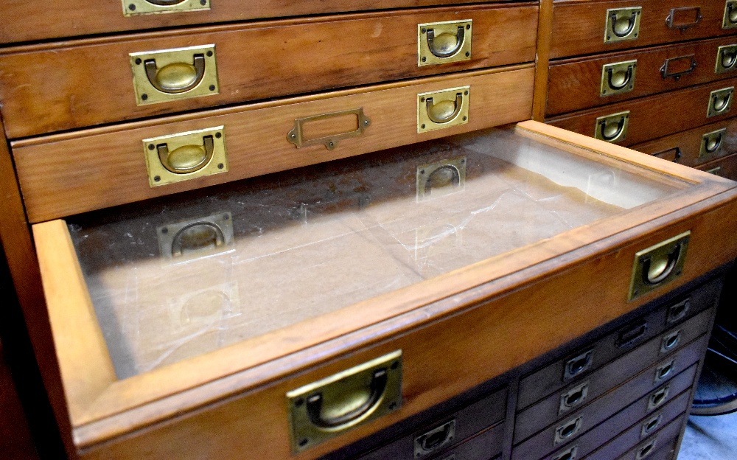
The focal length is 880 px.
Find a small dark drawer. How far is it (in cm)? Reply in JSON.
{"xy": [615, 344], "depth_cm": 85.5}
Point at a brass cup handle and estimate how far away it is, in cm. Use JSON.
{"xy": [351, 413], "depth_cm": 65.4}
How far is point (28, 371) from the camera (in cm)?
81.3
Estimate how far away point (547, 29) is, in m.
1.028
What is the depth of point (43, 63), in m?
0.741
